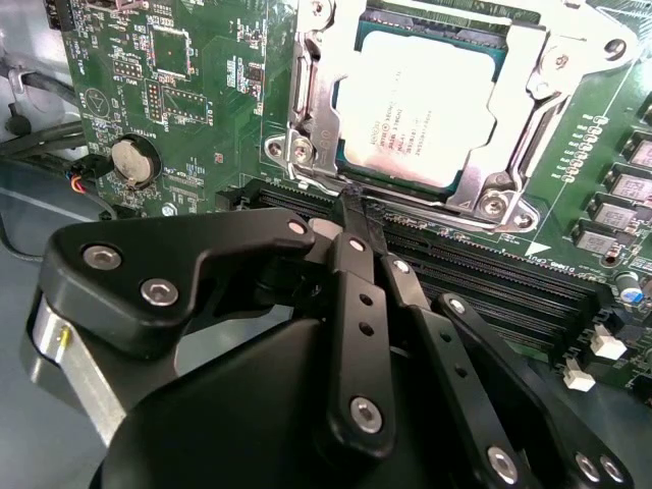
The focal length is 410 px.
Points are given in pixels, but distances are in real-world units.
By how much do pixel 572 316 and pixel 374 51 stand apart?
0.118 metres

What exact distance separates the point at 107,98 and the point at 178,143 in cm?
3.6

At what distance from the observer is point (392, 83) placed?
12.2 cm

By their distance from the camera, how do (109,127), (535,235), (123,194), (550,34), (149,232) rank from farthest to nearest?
(123,194) → (109,127) → (535,235) → (550,34) → (149,232)

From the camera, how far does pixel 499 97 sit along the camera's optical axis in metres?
0.116

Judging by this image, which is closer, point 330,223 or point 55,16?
point 330,223

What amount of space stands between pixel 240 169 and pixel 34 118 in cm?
13.5

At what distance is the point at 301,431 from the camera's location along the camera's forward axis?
0.063 metres

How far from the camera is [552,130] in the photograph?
0.119m

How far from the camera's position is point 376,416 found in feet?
0.210

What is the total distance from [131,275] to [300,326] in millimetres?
34

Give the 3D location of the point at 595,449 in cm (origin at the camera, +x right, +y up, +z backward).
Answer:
(5.5, -4.2, -8.2)

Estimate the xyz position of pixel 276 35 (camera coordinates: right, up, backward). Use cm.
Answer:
(-1.6, 6.9, -13.3)

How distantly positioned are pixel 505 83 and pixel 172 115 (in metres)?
0.124

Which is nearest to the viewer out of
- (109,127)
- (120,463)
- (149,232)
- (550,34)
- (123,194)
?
(120,463)

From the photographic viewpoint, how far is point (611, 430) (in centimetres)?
15.3

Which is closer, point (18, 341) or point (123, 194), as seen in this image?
point (18, 341)

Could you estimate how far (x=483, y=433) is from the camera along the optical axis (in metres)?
0.069

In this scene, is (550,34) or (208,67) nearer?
(550,34)

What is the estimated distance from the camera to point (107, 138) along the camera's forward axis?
0.599 feet

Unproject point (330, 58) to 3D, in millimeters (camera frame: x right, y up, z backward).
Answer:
(2, 57, -125)

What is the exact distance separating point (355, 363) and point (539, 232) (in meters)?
0.101

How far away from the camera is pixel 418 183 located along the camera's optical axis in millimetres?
142
